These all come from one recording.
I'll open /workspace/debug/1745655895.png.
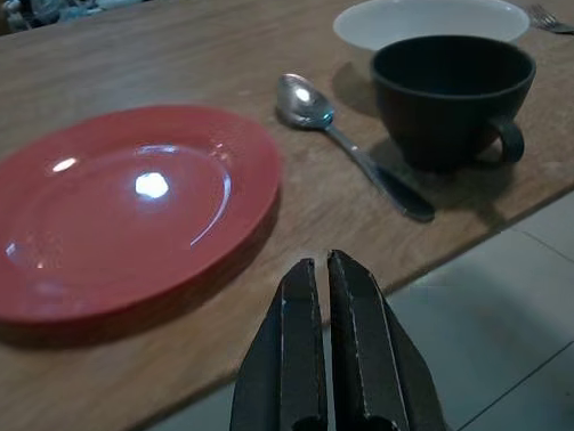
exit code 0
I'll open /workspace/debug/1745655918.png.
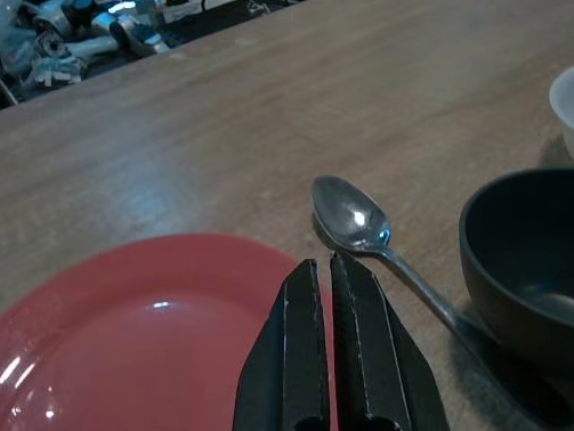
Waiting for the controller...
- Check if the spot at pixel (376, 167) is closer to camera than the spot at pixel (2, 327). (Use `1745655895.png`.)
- No
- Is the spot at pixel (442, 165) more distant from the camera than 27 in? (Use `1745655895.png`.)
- No
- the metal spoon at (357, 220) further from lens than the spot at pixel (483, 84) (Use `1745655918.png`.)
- No
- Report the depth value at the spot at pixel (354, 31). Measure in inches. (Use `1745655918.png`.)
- Looks like 22.3 in.
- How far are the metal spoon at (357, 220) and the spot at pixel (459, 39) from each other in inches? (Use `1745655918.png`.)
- 12.7 in or so.
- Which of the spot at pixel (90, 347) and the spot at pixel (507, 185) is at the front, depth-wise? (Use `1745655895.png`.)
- The spot at pixel (90, 347).
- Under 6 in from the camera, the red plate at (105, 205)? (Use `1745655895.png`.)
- No
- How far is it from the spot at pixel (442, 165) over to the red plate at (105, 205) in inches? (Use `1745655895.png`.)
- Straight line: 8.5 in.
